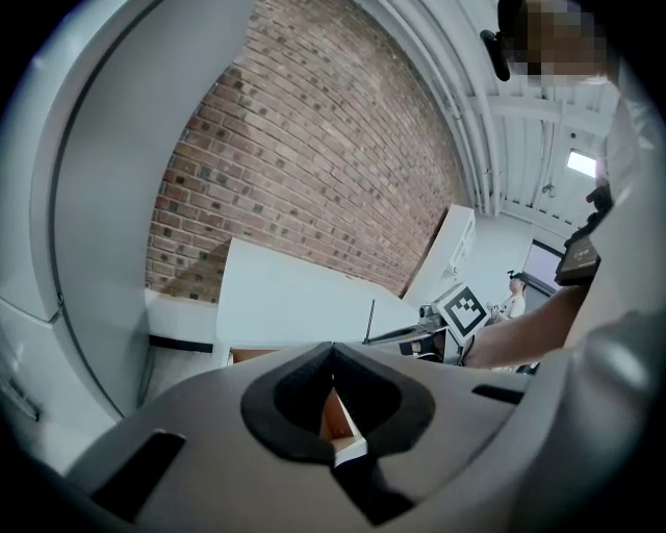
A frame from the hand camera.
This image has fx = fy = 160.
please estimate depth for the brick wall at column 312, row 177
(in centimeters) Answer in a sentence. From the viewpoint of this photo, the brick wall at column 312, row 177 is 75.2 centimeters away.
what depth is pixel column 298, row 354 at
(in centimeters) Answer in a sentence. From the lens, pixel column 298, row 354 is about 8.0 centimeters away.
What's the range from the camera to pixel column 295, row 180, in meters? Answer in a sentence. Measured from the camera, pixel column 295, row 180 is 0.716 meters away.
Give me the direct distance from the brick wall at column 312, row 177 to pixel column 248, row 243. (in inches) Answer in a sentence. As the crow flies, the brick wall at column 312, row 177 to pixel column 248, row 243 is 18.6 inches.
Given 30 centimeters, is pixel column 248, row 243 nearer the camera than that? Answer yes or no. No
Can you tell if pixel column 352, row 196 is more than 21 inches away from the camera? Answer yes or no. Yes
